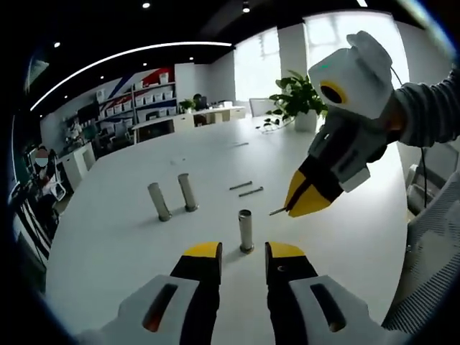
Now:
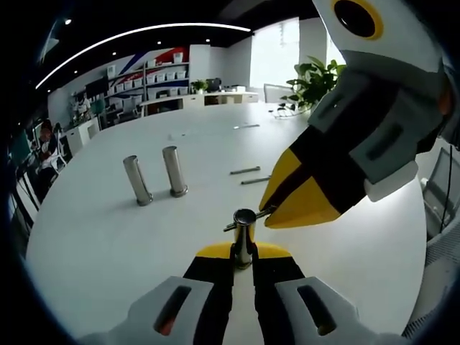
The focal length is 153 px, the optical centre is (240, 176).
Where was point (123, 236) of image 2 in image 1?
[152, 246]
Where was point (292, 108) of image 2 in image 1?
[277, 123]
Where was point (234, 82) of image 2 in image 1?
[220, 97]
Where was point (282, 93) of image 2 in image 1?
[266, 105]
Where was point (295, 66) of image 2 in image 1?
[276, 81]
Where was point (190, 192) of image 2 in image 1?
[200, 207]
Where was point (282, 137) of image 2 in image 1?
[269, 152]
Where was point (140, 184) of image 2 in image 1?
[162, 204]
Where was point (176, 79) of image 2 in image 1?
[164, 99]
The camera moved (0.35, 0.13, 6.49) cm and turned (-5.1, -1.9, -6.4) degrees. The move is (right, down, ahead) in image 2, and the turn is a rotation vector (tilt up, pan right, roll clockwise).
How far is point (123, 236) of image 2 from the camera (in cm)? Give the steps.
Match in image 1: (152, 246)
Lens distortion: too large to triangulate
Depth ≈ 12.7 cm
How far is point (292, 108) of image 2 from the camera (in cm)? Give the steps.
Match in image 1: (277, 123)
Lens distortion: too large to triangulate
Depth ≈ 58.1 cm
